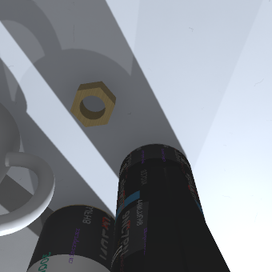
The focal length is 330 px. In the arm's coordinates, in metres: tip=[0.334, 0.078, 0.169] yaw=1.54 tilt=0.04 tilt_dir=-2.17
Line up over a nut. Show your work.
Nut: pixel (90, 115)
Spot straight below the gripper: (149, 68)
Gap right in the picture ≈ -0.039 m
Gap up in the picture ≈ -0.029 m
Picture right, in the arm's axes = (cos(yaw), sin(yaw)) = (cos(1.54), sin(1.54)) = (0.031, 1.000)
Picture up, in the arm's axes = (-sin(yaw), cos(yaw)) = (-1.000, 0.031)
Move = gap right × picture right + gap up × picture up = -0.039 × (0.031, 1.000) + (-0.029) × (-1.000, 0.031) = (0.028, -0.040) m
Goal = tip + move = (0.334, 0.078) + (0.028, -0.040) = (0.362, 0.038) m
Distance to move = √(0.028² + (-0.040)²) = 0.049 m
Lined up already (within 0.02 m)? 0.049 ≥ 0.02, so no
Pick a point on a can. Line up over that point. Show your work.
Can: pixel (137, 201)
Spot straight below the gripper: (149, 68)
Gap right in the picture ≈ -0.008 m
Gap up in the picture ≈ -0.056 m
Picture right, in the arm's axes = (cos(yaw), sin(yaw)) = (cos(1.54), sin(1.54)) = (0.031, 1.000)
Picture up, in the arm's axes = (-sin(yaw), cos(yaw)) = (-1.000, 0.031)
Move = gap right × picture right + gap up × picture up = -0.008 × (0.031, 1.000) + (-0.056) × (-1.000, 0.031) = (0.056, -0.010) m
Goal = tip + move = (0.334, 0.078) + (0.056, -0.010) = (0.390, 0.068) m
Distance to move = √(0.056² + (-0.010)²) = 0.057 m
Lined up already (within 0.02 m)? 0.057 ≥ 0.02, so no
